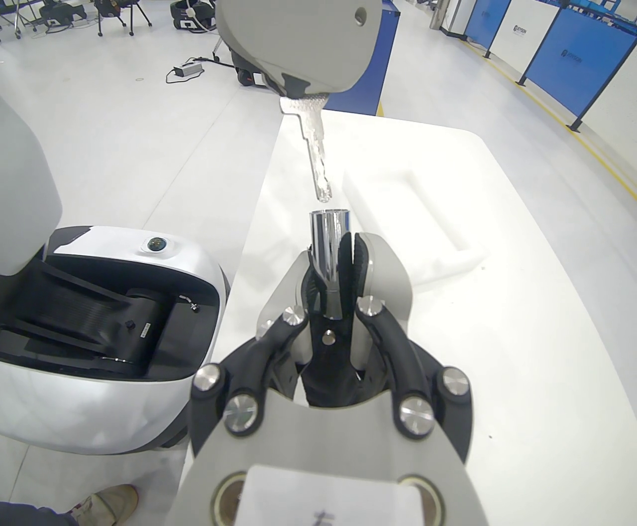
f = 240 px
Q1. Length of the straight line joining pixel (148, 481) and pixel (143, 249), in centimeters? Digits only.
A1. 69.4

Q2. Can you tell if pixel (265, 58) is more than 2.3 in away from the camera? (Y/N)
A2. Y

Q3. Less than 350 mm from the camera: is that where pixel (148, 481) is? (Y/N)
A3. N

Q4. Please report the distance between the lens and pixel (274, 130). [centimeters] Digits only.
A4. 181.8

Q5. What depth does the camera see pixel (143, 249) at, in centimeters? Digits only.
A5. 66.4

